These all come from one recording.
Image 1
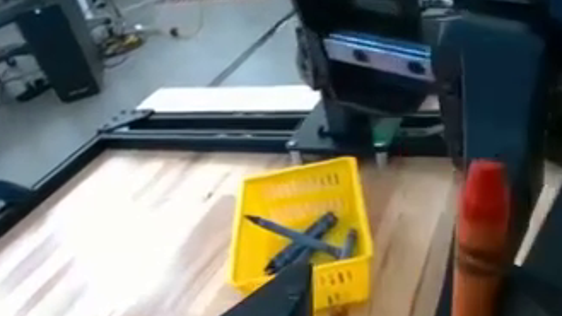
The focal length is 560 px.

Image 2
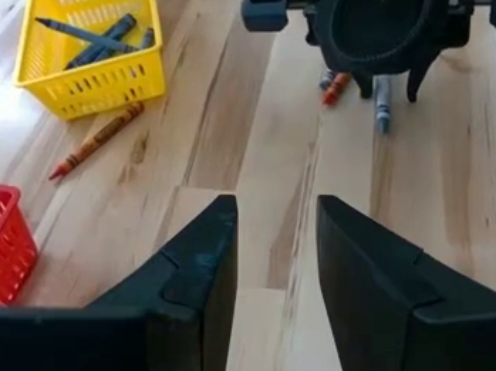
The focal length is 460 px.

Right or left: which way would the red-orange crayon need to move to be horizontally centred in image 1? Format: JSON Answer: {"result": "left"}
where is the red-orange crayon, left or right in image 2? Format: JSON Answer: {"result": "left"}
